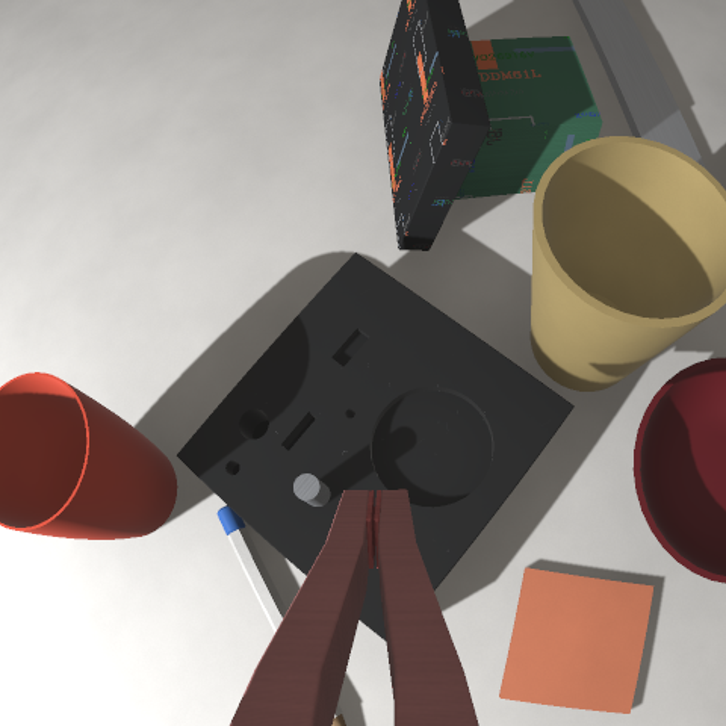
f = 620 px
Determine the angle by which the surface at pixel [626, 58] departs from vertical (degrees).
90
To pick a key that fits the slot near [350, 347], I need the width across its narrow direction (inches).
0.3
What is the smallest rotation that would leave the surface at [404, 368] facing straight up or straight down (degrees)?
0
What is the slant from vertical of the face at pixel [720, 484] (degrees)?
90
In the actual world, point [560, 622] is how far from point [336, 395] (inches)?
5.3
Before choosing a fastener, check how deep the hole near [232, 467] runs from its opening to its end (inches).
0.4
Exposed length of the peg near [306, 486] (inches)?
0.8
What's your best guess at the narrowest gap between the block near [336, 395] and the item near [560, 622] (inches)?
1.0
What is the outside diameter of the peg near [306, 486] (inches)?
0.4
